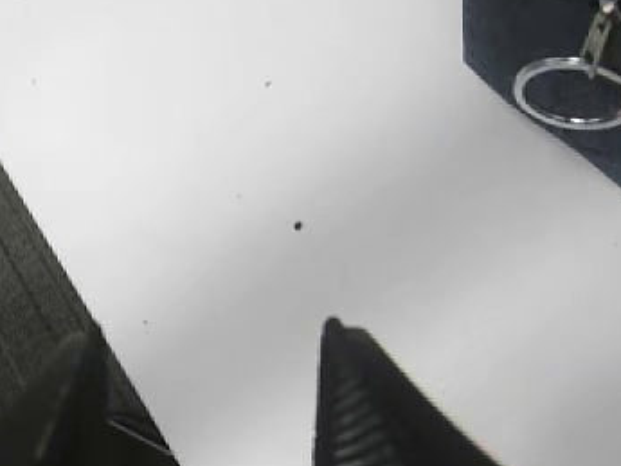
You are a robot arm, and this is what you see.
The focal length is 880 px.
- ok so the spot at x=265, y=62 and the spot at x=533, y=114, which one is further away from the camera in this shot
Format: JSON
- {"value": "spot at x=265, y=62"}
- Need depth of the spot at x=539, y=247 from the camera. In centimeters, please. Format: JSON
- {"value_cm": 30.7}
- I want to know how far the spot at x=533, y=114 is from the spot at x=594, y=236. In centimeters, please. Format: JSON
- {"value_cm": 4.5}
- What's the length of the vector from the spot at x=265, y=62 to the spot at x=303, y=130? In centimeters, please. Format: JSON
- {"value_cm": 3.7}
